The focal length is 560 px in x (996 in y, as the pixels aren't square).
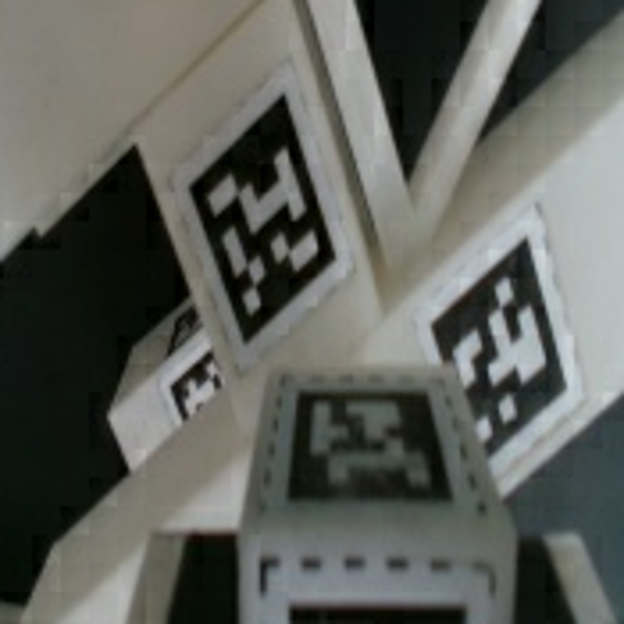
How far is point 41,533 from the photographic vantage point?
225 mm

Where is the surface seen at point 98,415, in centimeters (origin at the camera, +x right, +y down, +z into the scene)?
(-8.1, 2.2, 21.6)

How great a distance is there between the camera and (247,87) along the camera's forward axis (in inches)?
3.88

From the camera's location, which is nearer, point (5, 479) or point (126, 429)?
point (126, 429)

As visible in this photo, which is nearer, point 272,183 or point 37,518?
point 272,183

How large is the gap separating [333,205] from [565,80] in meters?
0.06

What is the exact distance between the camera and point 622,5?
192mm

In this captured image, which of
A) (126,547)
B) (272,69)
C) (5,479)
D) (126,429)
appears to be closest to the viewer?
(272,69)

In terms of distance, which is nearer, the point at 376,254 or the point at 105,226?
the point at 376,254

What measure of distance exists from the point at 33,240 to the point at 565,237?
0.18m

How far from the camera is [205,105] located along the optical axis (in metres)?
0.10

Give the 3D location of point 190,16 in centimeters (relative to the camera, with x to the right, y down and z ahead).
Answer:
(-2.1, -2.8, 9.6)

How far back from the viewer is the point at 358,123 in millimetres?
108

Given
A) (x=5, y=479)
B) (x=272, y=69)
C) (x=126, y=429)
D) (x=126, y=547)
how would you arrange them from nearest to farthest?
(x=272, y=69), (x=126, y=547), (x=126, y=429), (x=5, y=479)

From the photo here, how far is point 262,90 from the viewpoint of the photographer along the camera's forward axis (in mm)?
99

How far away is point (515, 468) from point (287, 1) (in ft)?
0.22

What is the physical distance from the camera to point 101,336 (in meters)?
0.21

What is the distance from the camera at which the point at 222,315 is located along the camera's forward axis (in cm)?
10.6

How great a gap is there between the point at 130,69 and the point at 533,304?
77 millimetres

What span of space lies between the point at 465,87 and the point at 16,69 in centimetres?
8.2

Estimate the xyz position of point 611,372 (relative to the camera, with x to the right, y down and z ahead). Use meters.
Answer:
(0.058, 0.007, 0.109)

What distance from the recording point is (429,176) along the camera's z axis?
0.11 m

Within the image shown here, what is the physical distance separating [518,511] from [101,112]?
187 mm
